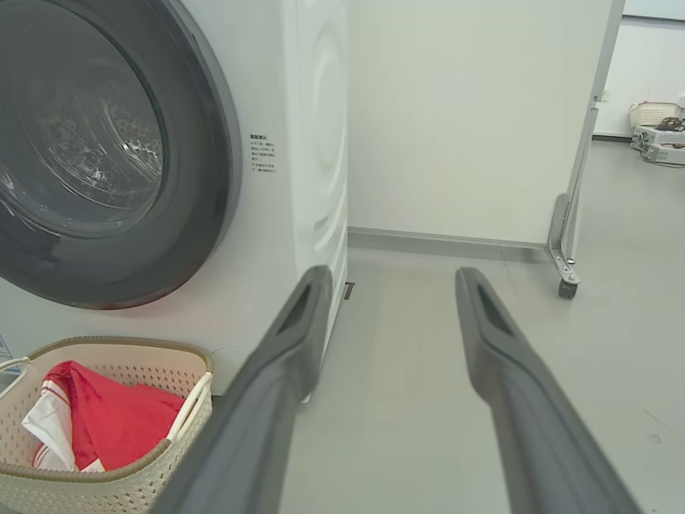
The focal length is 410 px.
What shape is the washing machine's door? Round
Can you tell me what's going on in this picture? A gripper's two grey fingers reach out over a pale floor, beside a white front-loading washing machine with a basket of red and white fabric in front of it and a white panel on a wheeled stand behind.
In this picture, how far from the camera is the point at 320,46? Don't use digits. sixty centimetres
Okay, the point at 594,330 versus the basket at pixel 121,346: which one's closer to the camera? the basket at pixel 121,346
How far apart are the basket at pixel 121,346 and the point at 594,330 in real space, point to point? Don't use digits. ninety-one centimetres
